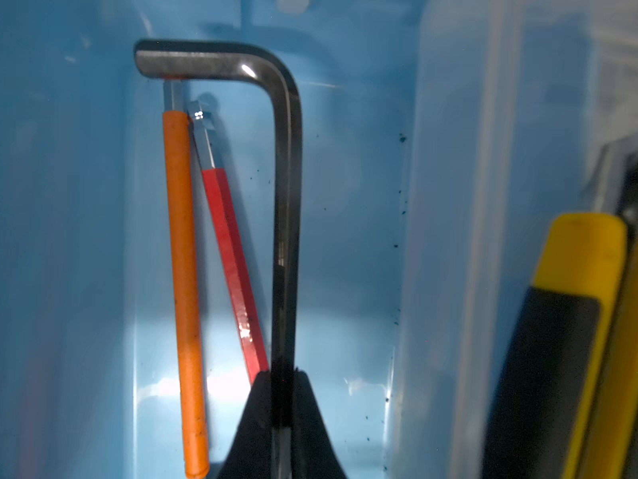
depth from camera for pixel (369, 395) 155 mm
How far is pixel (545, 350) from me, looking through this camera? 70 mm
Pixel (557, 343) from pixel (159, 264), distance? 138 mm
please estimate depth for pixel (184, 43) 67 mm
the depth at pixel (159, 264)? 119 mm
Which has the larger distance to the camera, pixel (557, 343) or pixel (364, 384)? Pixel (364, 384)
